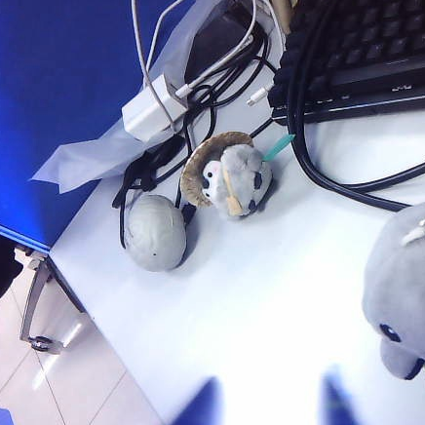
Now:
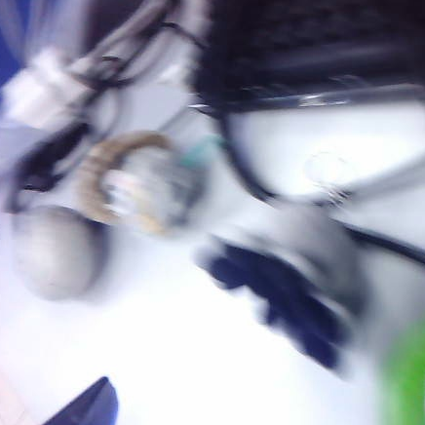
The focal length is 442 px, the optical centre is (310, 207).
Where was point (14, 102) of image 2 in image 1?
[130, 118]
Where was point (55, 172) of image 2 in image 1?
[157, 175]
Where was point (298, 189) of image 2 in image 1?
[354, 180]
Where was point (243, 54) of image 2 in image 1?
[318, 73]
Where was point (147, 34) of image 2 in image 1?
[240, 66]
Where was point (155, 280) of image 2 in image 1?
[235, 256]
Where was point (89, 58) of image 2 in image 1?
[192, 86]
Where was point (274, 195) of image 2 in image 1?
[335, 183]
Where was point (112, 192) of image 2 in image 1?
[210, 179]
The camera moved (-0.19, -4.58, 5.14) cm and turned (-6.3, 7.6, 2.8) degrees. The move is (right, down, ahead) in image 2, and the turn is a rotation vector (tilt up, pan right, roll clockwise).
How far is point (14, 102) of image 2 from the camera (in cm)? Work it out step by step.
Match in image 1: (130, 118)
Lens distortion: small
With the camera's turn undone = (130, 118) rotated by (6.3, -7.6, -2.8) degrees = (45, 69)
Parallax in y = 69 - 102 = -33 px
Pixels from centre = 69 - 207 = -138 px
Depth = (focal length · move down - pixels from centre · move ahead) / parallax = (442 · (-4.58) - (-138) · 5.14) / (-33) = (-2024.36 - (-709.32)) / (-33) = -1315.04 / (-33) = 39.8 cm
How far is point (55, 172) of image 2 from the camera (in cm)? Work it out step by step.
Match in image 1: (157, 175)
Lens distortion: small
With the camera's turn undone = (157, 175) rotated by (6.3, -7.6, -2.8) degrees = (82, 132)
Parallax in y = 132 - 172 = -40 px
Pixels from centre = 132 - 207 = -75 px
Depth = (focal length · move down - pixels from centre · move ahead) / parallax = (442 · (-4.58) - (-75) · 5.14) / (-40) = (-2024.36 - (-385.5)) / (-40) = -1638.86 / (-40) = 41.0 cm
